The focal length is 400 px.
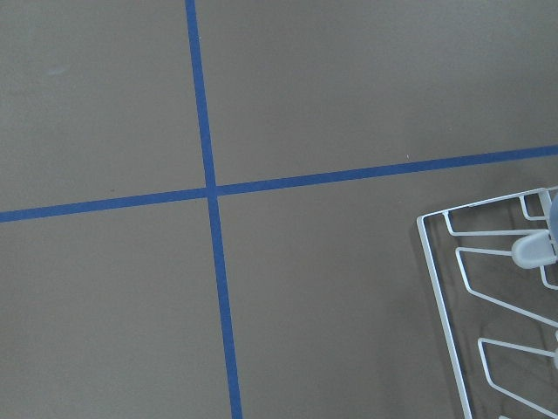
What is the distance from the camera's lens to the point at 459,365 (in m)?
0.391

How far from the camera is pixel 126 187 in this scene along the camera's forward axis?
1.327 ft

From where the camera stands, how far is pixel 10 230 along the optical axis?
398 mm

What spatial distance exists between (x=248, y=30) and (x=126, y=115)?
0.153 m

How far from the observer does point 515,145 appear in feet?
1.357

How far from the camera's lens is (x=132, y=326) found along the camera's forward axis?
392 mm

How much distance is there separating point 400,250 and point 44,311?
1.160 feet

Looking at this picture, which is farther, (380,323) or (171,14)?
(171,14)

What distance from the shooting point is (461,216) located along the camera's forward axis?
0.405 metres

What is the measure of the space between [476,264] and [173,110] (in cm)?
34.1

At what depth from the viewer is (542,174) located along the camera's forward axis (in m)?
0.411

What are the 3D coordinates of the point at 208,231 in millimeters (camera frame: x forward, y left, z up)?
(401, 70, -20)

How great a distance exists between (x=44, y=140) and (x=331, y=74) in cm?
29.9

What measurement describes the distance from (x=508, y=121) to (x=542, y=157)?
0.164ft

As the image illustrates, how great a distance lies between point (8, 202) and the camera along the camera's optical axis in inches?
15.82

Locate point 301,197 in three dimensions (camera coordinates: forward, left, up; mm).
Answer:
(406, -22, 13)

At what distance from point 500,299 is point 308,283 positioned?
0.190m

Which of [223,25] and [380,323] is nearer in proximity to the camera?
[380,323]

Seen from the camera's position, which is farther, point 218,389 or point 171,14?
point 171,14

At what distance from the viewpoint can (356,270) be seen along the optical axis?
15.73 inches

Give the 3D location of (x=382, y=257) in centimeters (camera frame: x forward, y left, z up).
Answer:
(40.1, -10.2, -4.5)
